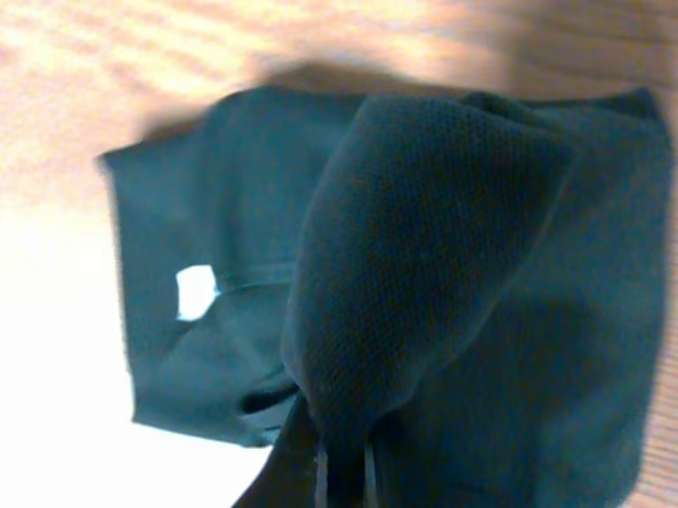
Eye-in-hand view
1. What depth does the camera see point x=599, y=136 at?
7.6 inches
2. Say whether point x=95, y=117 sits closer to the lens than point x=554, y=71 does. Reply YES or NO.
NO
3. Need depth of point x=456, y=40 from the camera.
8.0 inches
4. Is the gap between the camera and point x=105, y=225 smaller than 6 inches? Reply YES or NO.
NO
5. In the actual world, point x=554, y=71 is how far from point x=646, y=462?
7.6 inches
